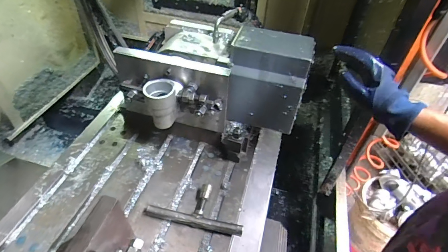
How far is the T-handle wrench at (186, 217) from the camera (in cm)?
73.2
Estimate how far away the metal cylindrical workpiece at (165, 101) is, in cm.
70.1
